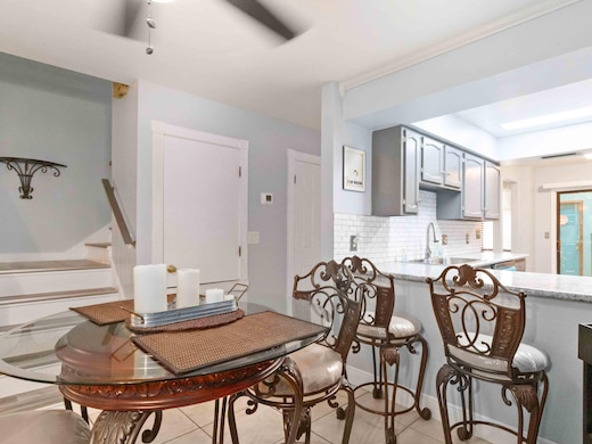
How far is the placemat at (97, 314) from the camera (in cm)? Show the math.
Endpoints: (70, 309), (133, 300)
Physical size ≈ 29.0 cm
Apparent size = sqrt((133 - 70)^2 + (309 - 300)^2) = 64 px
Focal length ≈ 330 px
Depth = focal length * physical size / apparent size = 330 * 29.0 / 64 = 149.5 cm
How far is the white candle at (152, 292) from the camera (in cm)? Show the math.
Endpoints: (150, 264), (150, 313)
Physical size ≈ 19.5 cm
Apparent size = 313 - 264 = 49 px
Depth = focal length * physical size / apparent size = 330 * 19.5 / 49 = 131.3 cm
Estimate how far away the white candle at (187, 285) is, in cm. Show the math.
Endpoints: (188, 268), (187, 307)
Physical size ≈ 16.7 cm
Apparent size = sqrt((188 - 187)^2 + (307 - 268)^2) = 39 px
Depth = focal length * physical size / apparent size = 330 * 16.7 / 39 = 141.3 cm
